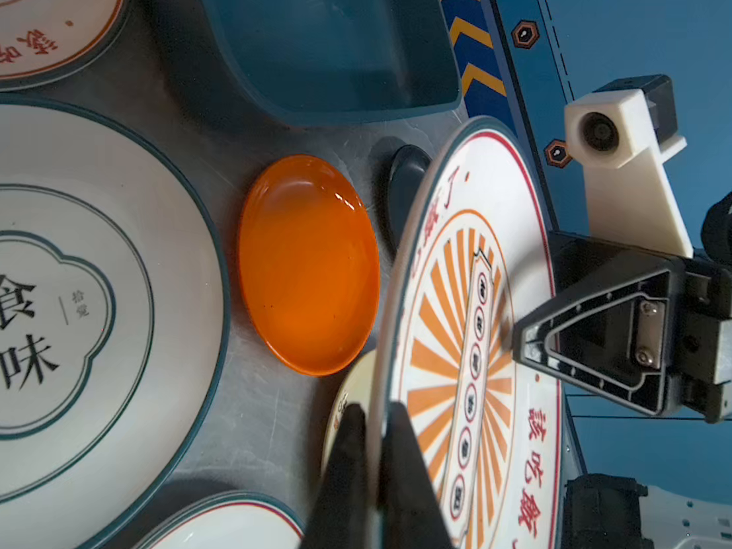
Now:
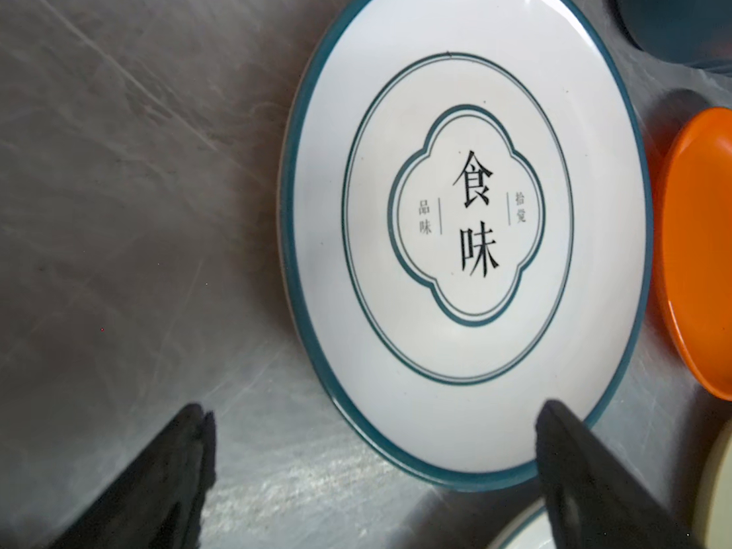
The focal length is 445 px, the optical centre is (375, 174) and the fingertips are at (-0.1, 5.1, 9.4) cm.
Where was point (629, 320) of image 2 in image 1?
[212, 363]
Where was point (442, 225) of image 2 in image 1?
out of view
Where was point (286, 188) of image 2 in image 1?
out of view
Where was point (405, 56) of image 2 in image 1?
out of view
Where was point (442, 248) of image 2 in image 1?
out of view
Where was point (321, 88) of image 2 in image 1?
out of view
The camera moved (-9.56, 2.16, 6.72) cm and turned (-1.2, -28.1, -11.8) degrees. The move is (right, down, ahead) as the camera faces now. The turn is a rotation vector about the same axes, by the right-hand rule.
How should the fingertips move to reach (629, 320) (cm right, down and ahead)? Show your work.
Match in image 1: (212, 363)
Lens distortion: small
Without the rotation = (212, 363) rotated by (1.2, 28.1, 11.8) degrees = (405, 327)
Shift in x = 405 - 629 = -224 px
Pixels from centre = 405 - 375 = 30 px
Depth = (focal length · move right - pixels from centre · move ahead) / shift = (445 · (-9.56) - 30 · 6.72) / (-224) = (-4254.2 - 201.6) / (-224) = -4455.8 / (-224) = 19.9 cm
Right of the camera ≈ 11.4 cm
Down from the camera ≈ 6.1 cm
Offset = (right, down, depth) - fingertips = (11.4, 6.1, 19.9) - (-0.1, 5.1, 9.4) = (11.5, 1.0, 10.5) cm
Between the fingers? no
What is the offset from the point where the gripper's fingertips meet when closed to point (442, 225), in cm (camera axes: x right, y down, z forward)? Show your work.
Match in image 1: out of view, so can't triangulate
Estimated depth ≈ 17.3 cm
Right of the camera = (x - centre x) · depth / focal length = (442 - 375) · 17.3 / 445 = 2.6 cm
Down from the camera = (y - centre y) · depth / focal length = (225 - 174) · 17.3 / 445 = 2.0 cm
Offset = (right, down, depth) - fingertips = (2.6, 2.0, 17.3) - (-0.1, 5.1, 9.4) = (2.7, -3.1, 7.9) cm
Between the fingers? no
